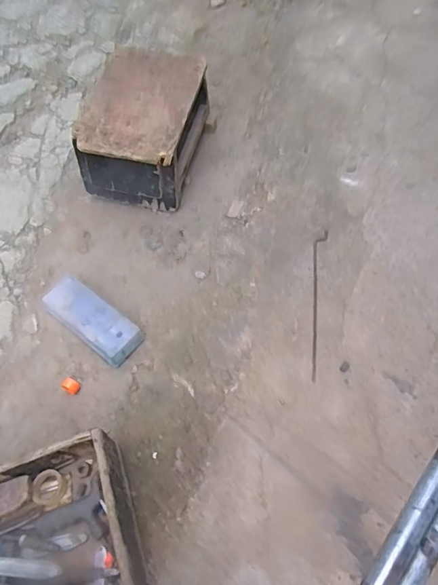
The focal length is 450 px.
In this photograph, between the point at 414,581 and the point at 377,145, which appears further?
the point at 377,145

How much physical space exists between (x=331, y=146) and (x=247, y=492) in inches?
28.97

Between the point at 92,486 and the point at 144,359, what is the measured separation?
0.23 metres

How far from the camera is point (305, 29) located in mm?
1239

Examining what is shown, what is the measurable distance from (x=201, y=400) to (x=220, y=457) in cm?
10.0

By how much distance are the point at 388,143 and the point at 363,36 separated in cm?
41.8

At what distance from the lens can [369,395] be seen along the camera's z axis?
0.71 meters

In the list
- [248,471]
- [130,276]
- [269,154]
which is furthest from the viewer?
[269,154]

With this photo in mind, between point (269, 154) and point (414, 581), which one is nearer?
point (414, 581)

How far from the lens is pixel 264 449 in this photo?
691mm

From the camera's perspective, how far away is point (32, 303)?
0.90 meters

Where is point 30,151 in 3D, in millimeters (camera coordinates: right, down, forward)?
(-462, -347, 1103)

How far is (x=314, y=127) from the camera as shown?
3.409 feet

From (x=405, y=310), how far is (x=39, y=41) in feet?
4.18

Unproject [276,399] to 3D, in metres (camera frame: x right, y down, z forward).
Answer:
(0.093, 0.172, 0.724)

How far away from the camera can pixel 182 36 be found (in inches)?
51.64

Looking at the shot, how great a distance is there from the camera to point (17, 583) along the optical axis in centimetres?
62.3

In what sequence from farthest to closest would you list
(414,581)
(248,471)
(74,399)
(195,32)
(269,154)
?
(195,32) > (269,154) > (74,399) > (248,471) > (414,581)

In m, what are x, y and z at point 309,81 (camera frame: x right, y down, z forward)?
(0.227, -0.529, 1.125)

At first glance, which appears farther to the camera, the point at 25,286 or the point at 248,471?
the point at 25,286

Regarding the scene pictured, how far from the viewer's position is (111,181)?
37.19 inches

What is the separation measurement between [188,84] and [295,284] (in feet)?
1.55

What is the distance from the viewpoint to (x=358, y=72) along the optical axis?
3.702 ft
